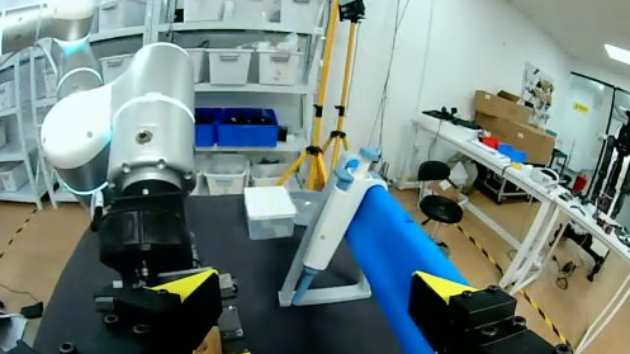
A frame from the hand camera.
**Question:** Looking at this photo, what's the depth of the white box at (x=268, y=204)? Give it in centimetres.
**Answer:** 59.0 centimetres

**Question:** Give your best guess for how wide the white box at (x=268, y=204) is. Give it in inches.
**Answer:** 4.2 inches

